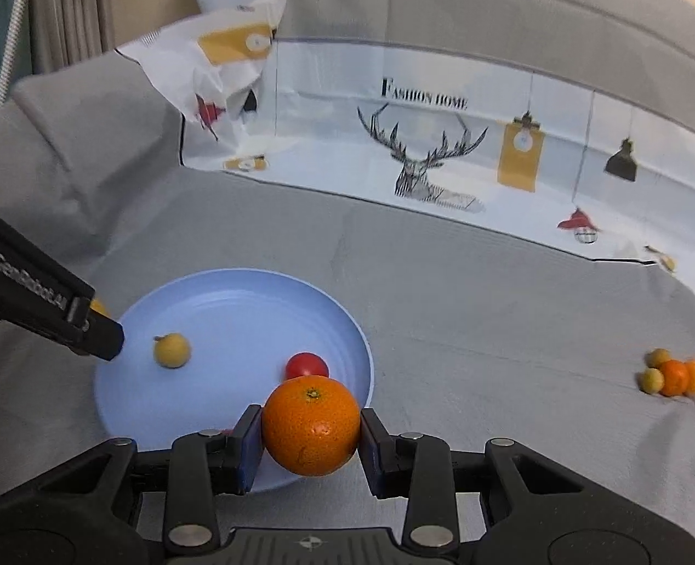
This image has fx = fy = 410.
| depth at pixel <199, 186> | 490mm |
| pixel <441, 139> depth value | 568mm |
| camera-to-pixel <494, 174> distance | 566mm |
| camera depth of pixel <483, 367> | 317mm |
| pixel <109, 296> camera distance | 331mm |
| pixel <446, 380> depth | 304mm |
